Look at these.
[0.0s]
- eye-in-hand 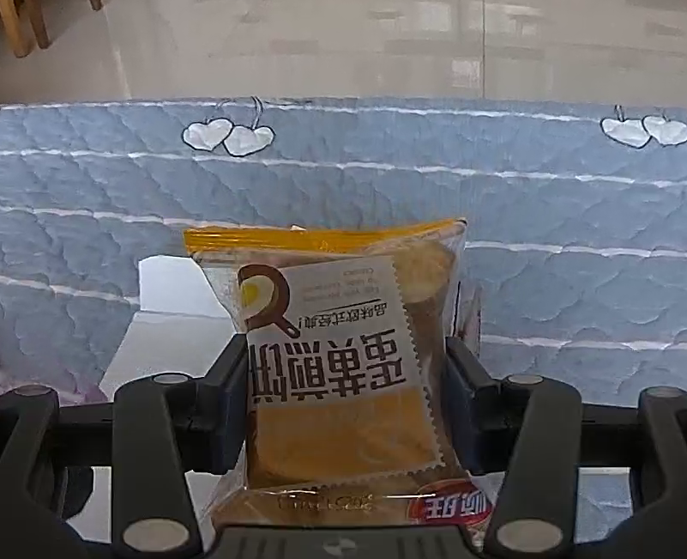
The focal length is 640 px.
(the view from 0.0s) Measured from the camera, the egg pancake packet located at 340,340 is 4.9 inches away.
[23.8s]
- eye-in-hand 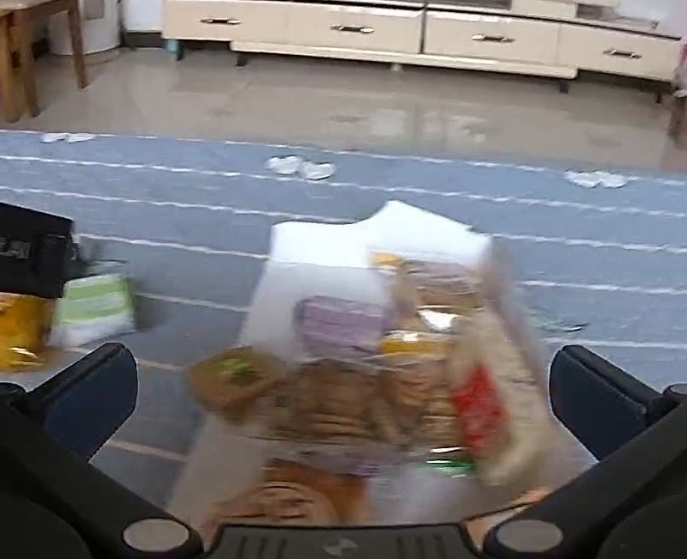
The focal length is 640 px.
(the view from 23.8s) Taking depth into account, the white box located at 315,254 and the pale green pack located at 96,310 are 5.7 inches apart.
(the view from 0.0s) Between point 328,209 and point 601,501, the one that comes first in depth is point 601,501.
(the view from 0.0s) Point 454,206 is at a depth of 13.5 inches.
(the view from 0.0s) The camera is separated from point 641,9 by 69.7 inches.
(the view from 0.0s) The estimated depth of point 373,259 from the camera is 5.2 inches.
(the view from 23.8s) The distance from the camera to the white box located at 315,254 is 16.4 inches.
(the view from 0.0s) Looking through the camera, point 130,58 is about 68.1 inches away.
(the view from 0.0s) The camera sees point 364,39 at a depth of 67.3 inches.
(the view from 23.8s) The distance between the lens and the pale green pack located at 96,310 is 13.7 inches.
